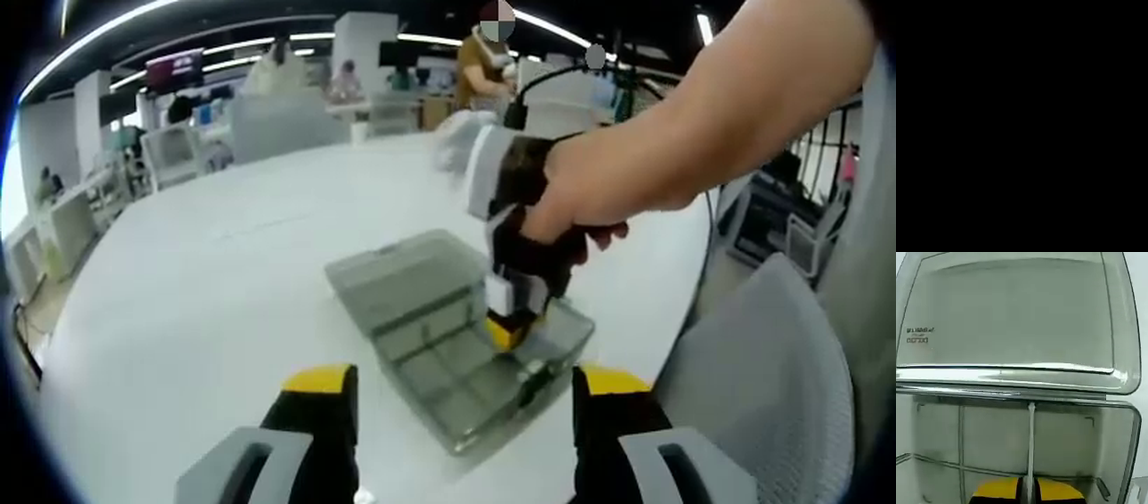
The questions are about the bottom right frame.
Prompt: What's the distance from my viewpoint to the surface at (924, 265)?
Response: 11.9 centimeters

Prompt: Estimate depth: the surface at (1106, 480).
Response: 9.8 centimeters

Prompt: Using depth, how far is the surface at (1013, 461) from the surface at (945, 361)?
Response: 8.3 centimeters

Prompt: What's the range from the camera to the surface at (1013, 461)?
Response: 12.5 centimeters

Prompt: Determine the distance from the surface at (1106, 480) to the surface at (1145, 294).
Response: 15.2 centimeters

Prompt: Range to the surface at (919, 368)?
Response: 10.9 centimeters

